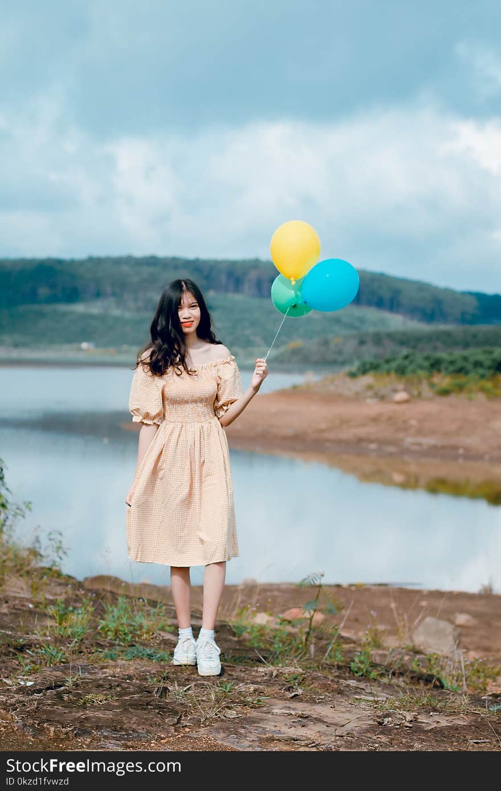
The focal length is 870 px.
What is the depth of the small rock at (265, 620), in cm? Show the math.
Edge pixels: (252, 619), (279, 623)
True span ≈ 18.9 cm
Span in the image = √((279 - 252)² + (623 - 619)²) = 27 px
Depth = focal length · true span / span in the image = 870 · 18.9 / 27 = 609.0 cm
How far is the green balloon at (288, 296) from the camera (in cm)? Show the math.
Edge pixels: (282, 275), (282, 315)
True span ≈ 20.7 cm
Span in the image = 315 - 275 = 40 px
Depth = focal length · true span / span in the image = 870 · 20.7 / 40 = 450.2 cm
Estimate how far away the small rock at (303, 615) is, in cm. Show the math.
Edge pixels: (282, 613), (325, 618)
True span ≈ 30.8 cm
Span in the image = √((325 - 282)² + (618 - 613)²) = 43 px
Depth = focal length · true span / span in the image = 870 · 30.8 / 43 = 623.2 cm
